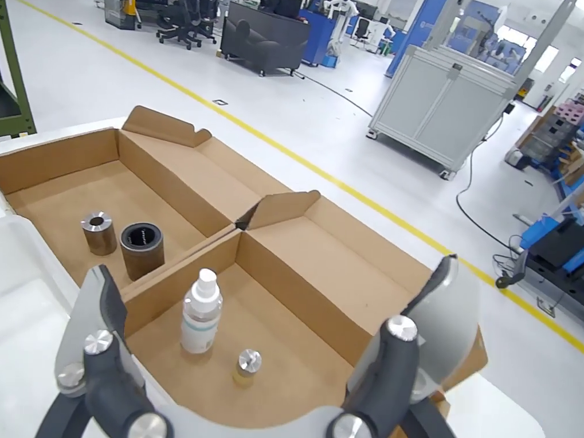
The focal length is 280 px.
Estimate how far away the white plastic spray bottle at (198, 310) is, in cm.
27.3
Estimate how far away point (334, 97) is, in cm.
347.7
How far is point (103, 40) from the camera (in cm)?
290.8
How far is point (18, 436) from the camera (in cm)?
24.0
